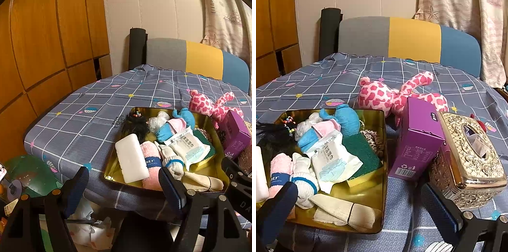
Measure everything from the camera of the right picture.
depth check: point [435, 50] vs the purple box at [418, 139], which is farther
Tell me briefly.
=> point [435, 50]
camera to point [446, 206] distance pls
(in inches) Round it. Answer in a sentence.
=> Its depth is about 3 inches.
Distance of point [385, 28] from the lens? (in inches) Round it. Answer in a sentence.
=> Point [385, 28] sits about 36 inches away.
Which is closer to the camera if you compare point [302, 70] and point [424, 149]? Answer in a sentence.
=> Point [424, 149] is the nearer one.
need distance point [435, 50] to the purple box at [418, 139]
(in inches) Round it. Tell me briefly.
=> About 39 inches, straight-line.
